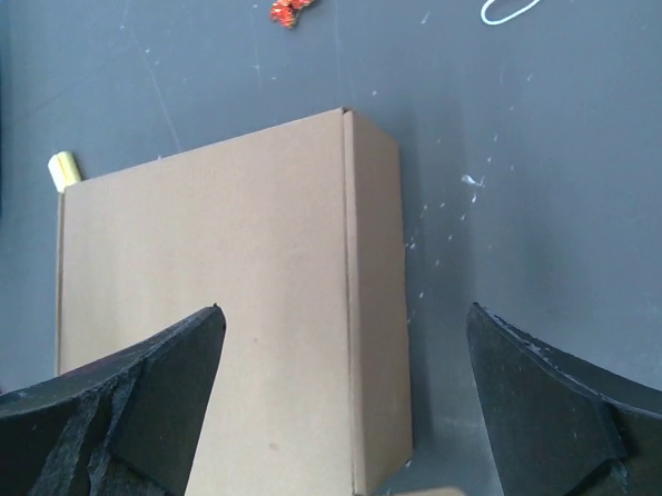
To align with the gripper, the yellow marker @ [62, 166] must be shifted in the image frame to the right.
Direction to move the gripper sideways, away from the box @ [275, 224]: right.
Pushing the yellow marker @ [62, 166] to the box @ [275, 224] moves it, in depth from the camera, closer
